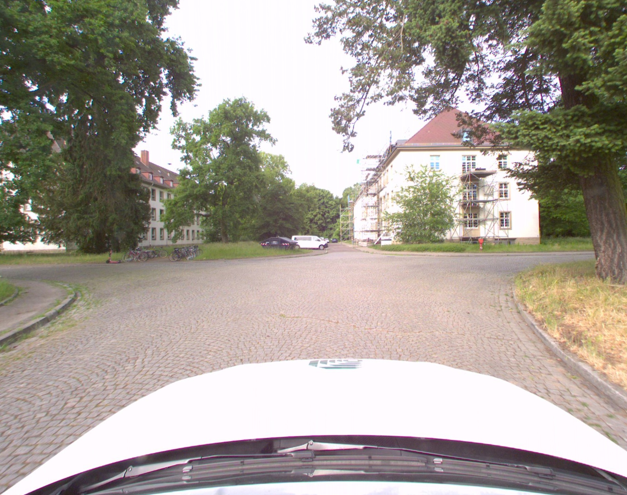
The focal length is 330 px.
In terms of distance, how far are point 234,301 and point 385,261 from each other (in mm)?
13286

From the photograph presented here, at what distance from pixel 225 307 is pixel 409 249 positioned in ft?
85.1

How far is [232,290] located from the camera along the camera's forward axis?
10000 millimetres

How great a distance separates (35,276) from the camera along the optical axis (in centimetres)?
1787

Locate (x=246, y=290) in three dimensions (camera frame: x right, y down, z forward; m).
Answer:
(-1.95, 1.24, 9.92)

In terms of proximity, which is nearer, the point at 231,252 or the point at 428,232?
the point at 231,252

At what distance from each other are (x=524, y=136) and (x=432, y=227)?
29380 mm

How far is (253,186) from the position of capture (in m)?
46.9

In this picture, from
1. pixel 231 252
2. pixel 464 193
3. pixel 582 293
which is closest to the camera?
pixel 582 293

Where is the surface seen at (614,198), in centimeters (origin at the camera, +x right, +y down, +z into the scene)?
(629, -101, 654)

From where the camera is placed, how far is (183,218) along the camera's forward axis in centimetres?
4440

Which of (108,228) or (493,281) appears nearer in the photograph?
(493,281)

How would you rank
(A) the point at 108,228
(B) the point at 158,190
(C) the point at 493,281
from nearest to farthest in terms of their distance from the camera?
(C) the point at 493,281
(A) the point at 108,228
(B) the point at 158,190

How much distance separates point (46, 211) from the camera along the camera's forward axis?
3074 cm

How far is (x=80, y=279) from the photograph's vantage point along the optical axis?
15859 mm

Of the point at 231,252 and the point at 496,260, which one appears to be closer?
the point at 496,260

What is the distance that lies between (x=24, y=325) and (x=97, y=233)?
3254cm

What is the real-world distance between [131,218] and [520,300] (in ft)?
115

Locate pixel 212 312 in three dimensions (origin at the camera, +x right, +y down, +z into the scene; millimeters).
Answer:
(-2062, 1313, 7006)

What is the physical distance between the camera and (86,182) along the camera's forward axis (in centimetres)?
3047

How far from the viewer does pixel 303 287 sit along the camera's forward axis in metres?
10.0

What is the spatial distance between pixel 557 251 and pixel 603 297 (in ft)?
81.8

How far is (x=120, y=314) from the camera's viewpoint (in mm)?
7306
